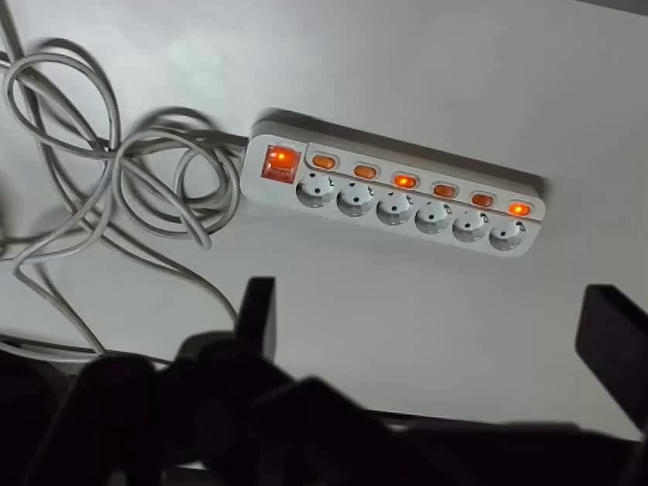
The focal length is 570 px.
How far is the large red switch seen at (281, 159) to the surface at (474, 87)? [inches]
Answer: 8
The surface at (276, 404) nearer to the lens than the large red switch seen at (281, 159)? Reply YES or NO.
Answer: YES
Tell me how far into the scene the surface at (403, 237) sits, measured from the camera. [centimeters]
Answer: 64
